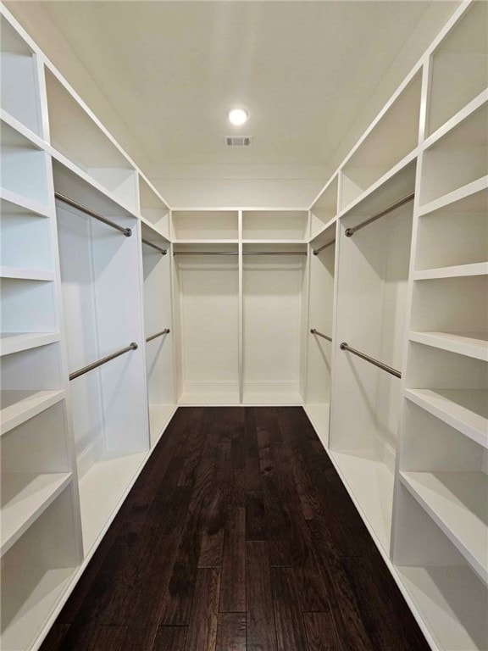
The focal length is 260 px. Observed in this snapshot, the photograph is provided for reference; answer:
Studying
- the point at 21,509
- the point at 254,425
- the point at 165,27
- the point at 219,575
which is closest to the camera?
the point at 21,509

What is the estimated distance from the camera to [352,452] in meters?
2.13

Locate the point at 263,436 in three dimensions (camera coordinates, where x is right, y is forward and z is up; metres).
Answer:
(0.18, 2.38, -1.03)

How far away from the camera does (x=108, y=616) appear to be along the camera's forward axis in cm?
107

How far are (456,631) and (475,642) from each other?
0.06 meters

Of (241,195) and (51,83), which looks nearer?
(51,83)

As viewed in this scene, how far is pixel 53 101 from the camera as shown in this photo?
47.1 inches

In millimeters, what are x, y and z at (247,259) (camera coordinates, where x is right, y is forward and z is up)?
(47, 3145, 803)

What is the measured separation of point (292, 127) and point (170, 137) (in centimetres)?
112

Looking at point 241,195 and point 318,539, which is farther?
point 241,195

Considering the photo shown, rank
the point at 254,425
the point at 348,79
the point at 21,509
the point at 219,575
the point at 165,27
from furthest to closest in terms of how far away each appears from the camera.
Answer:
1. the point at 254,425
2. the point at 348,79
3. the point at 165,27
4. the point at 219,575
5. the point at 21,509

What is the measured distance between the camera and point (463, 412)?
94cm

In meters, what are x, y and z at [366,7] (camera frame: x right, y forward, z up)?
(0.64, 1.34, 1.65)

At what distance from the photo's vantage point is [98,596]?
114cm

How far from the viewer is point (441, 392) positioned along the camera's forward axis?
1.11 meters

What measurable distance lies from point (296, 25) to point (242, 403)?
3.03 meters

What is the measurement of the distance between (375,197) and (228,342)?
7.38 feet

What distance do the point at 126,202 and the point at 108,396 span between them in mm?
1526

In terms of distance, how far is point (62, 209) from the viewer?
1716mm

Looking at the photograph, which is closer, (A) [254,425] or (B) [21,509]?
(B) [21,509]

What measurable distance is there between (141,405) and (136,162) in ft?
7.83

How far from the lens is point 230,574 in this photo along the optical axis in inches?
48.1

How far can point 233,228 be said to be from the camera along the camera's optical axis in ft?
10.1
